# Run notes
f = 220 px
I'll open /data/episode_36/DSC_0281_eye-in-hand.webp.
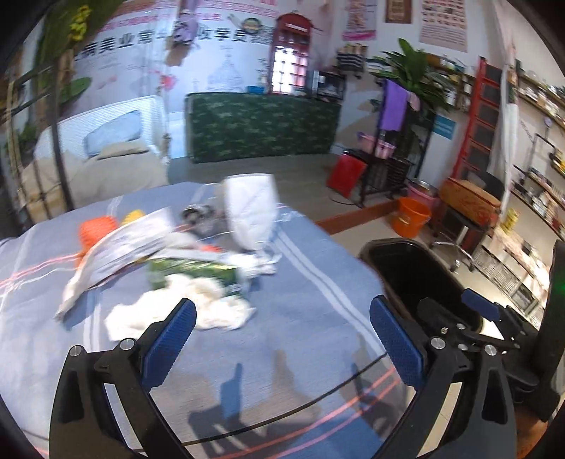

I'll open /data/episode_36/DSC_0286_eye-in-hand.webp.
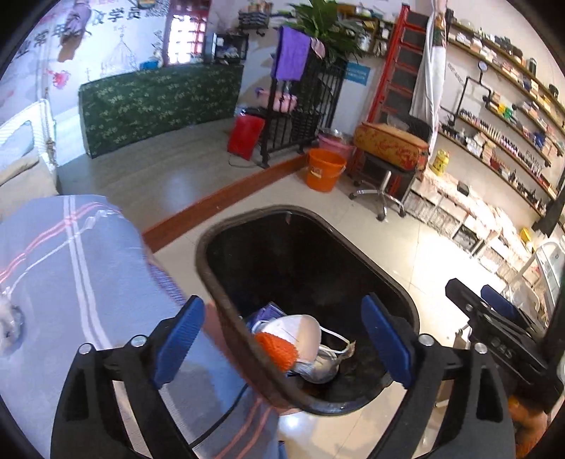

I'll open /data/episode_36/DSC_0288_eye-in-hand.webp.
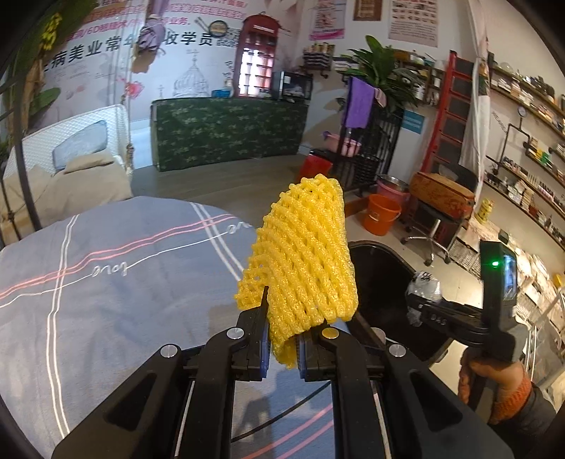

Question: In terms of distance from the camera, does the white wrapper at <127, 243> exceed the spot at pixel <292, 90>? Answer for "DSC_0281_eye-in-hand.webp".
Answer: No

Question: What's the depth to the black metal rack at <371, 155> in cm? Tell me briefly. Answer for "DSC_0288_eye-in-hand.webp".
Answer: Looks like 193.2 centimeters.

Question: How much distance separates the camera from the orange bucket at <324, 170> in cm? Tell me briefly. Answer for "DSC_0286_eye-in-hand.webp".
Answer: Around 147.5 centimeters.

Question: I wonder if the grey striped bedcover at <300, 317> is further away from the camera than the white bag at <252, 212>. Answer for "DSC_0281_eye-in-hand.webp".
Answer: No

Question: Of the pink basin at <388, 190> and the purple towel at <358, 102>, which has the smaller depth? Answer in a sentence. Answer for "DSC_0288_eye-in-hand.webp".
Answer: That would be the purple towel.

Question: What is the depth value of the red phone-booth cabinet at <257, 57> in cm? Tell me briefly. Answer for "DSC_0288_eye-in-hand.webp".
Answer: Looks like 199.6 centimeters.

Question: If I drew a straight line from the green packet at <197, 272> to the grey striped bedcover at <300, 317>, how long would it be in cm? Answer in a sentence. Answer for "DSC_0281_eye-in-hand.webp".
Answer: It's about 12.3 centimeters.

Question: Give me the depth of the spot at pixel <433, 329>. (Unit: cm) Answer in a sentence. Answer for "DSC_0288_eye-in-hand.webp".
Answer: The camera is 33.8 centimeters from the spot at pixel <433, 329>.

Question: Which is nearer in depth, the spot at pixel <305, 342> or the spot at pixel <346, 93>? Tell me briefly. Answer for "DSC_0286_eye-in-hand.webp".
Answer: the spot at pixel <305, 342>

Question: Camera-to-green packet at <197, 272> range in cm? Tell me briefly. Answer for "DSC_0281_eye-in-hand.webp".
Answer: Approximately 22.2 centimeters.

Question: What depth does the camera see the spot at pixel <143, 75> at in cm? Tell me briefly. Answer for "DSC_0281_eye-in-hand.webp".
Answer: 141.2 centimeters or so.

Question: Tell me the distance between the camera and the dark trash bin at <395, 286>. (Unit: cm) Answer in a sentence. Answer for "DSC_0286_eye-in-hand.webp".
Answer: It's 26.6 centimeters away.

